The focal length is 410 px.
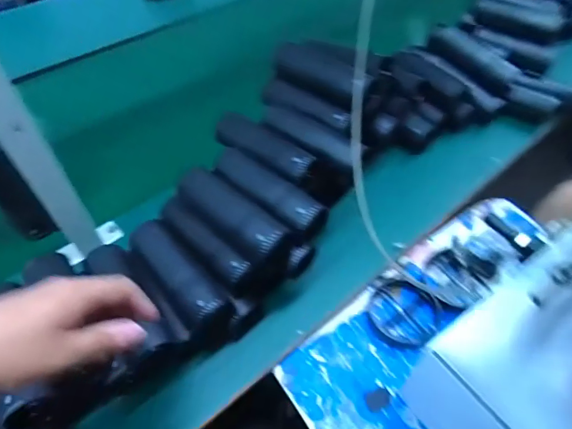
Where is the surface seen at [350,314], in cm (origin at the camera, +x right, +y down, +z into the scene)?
(9.3, 14.5, 59.8)

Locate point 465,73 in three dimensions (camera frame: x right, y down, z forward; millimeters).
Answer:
(374, -293, 864)

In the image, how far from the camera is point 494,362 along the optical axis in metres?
0.410

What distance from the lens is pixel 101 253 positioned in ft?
1.770

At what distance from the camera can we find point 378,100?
667mm

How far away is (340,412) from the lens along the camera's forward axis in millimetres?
514

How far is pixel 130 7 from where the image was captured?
122.9 centimetres

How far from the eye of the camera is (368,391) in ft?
1.743

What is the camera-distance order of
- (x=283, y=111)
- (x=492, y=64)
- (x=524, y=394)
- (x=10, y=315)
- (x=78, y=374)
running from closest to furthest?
(x=10, y=315) < (x=524, y=394) < (x=78, y=374) < (x=283, y=111) < (x=492, y=64)

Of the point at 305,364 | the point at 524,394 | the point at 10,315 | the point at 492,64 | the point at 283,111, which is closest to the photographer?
the point at 10,315

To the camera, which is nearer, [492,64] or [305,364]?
[305,364]

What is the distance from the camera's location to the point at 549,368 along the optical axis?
0.402 metres

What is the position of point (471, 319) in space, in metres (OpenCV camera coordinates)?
(0.192, 0.109, 0.430)

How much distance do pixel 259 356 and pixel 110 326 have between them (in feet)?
0.888

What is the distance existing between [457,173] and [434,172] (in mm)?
56

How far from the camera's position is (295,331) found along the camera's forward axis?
56.8 centimetres

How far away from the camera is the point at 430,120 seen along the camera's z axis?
774 millimetres

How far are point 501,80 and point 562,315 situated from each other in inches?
22.36

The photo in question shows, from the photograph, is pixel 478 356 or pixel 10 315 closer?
pixel 10 315

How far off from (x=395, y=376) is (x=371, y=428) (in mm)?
73

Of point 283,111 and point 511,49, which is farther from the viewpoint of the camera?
point 511,49

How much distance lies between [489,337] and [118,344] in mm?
352

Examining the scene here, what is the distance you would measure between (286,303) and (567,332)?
13.36 inches
